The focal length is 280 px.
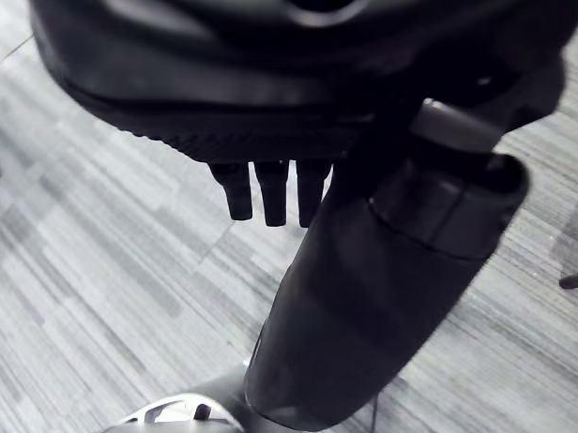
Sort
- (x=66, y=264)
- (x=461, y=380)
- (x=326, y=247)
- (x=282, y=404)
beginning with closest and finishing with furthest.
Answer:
(x=326, y=247) < (x=282, y=404) < (x=461, y=380) < (x=66, y=264)

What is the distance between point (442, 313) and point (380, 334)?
0.68 inches

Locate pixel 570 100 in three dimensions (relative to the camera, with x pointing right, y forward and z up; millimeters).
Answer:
(662, 643, 273)

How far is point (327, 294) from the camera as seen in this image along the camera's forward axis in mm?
79

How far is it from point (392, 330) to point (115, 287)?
0.710m

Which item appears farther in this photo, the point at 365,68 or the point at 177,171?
the point at 177,171

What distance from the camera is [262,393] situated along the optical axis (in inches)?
4.38

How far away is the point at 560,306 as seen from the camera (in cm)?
52.4

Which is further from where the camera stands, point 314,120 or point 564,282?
point 564,282

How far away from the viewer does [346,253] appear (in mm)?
72

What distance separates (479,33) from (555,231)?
2.460ft

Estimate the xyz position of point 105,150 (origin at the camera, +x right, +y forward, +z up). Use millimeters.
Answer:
(-458, 736, 164)

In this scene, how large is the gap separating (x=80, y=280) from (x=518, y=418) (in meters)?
0.935

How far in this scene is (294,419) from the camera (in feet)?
0.365

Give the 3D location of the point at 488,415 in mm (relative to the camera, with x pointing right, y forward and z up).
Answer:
(362, 479, -362)

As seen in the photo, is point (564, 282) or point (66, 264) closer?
point (564, 282)

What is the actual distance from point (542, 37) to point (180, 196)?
684mm

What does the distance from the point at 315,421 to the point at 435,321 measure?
0.070 metres

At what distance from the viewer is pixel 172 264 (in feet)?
2.068

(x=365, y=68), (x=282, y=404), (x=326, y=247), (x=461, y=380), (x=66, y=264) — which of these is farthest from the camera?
(x=66, y=264)

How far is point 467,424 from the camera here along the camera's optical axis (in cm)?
47.8

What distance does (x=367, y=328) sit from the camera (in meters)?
0.073

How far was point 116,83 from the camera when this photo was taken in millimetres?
46
